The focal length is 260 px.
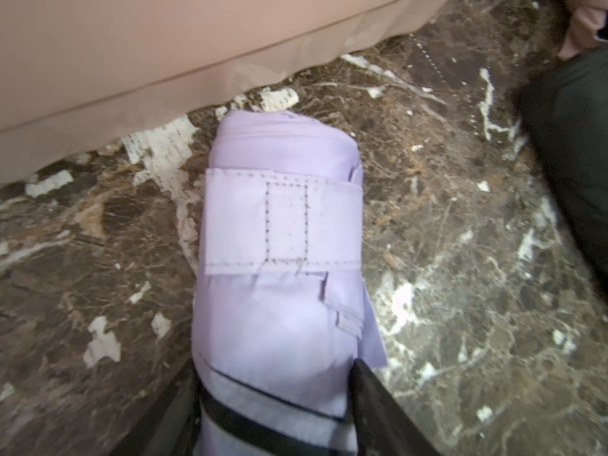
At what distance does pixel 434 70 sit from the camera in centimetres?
16.9

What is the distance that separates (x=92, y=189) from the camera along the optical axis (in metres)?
0.104

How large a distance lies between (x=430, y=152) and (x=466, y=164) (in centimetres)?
2.5

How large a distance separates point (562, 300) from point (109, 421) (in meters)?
0.243

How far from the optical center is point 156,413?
2.45 inches

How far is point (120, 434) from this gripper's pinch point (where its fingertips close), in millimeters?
69

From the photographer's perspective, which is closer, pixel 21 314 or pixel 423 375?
pixel 21 314

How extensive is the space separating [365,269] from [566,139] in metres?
0.136

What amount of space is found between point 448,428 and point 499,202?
0.121 metres

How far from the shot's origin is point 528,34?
0.197 meters

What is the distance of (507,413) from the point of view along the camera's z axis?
0.483ft

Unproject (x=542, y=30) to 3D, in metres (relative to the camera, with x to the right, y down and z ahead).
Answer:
(0.167, -0.132, 0.202)

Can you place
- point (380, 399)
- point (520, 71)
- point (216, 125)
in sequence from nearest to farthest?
point (380, 399) → point (216, 125) → point (520, 71)

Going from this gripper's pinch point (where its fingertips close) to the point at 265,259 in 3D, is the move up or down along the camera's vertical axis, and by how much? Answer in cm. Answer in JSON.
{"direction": "up", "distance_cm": 4.1}

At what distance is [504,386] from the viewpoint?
14.9 cm

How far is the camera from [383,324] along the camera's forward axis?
13.4 cm

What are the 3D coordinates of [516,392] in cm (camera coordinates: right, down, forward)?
(11.2, 8.2, 15.1)

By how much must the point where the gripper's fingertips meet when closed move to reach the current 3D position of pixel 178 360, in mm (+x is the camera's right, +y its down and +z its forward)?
(-43, 3, 10)

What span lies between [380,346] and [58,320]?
143mm

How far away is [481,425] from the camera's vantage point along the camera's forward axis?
14.2cm

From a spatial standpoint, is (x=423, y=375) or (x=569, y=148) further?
(x=569, y=148)

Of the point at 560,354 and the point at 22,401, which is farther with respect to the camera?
the point at 560,354

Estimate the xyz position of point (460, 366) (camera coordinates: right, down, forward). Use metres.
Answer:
(0.080, 0.068, 0.143)

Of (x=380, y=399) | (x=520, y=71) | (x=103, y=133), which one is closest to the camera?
(x=380, y=399)

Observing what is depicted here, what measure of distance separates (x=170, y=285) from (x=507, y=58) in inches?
9.77

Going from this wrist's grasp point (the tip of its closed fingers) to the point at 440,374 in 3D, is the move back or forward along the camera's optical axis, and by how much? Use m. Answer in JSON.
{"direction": "forward", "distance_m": 0.044}

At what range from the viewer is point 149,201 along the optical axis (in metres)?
0.110
